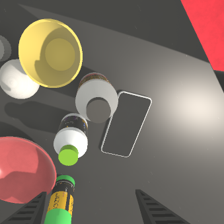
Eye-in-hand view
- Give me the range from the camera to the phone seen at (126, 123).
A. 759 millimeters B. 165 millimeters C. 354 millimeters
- C. 354 millimeters
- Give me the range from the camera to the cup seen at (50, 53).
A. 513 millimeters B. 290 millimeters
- B. 290 millimeters
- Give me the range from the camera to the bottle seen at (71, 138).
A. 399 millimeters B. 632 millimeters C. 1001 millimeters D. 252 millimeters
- D. 252 millimeters
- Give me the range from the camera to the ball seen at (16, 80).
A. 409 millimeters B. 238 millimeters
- B. 238 millimeters
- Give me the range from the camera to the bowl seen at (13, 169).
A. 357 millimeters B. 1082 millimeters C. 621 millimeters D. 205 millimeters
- A. 357 millimeters
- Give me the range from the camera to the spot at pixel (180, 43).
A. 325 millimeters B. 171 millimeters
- A. 325 millimeters
